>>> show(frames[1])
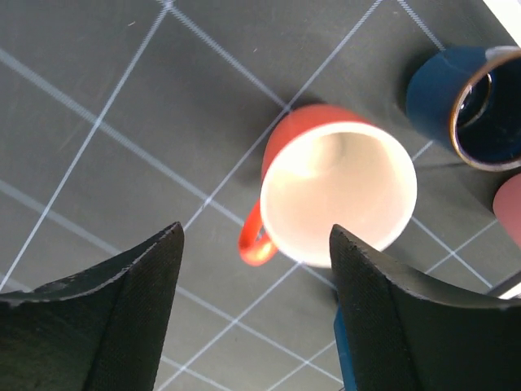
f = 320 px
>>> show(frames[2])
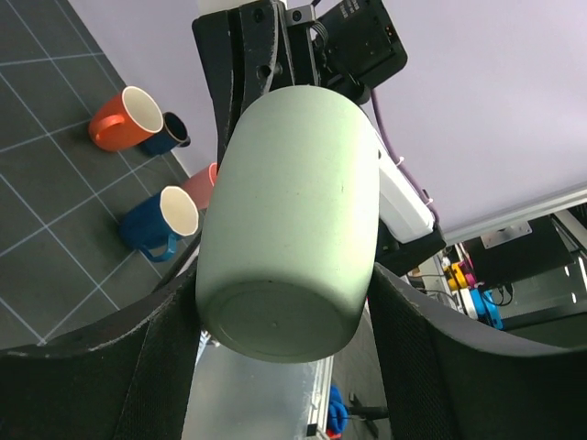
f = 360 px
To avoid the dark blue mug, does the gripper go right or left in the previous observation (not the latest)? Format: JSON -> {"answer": "left"}
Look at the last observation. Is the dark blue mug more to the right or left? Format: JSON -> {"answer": "left"}
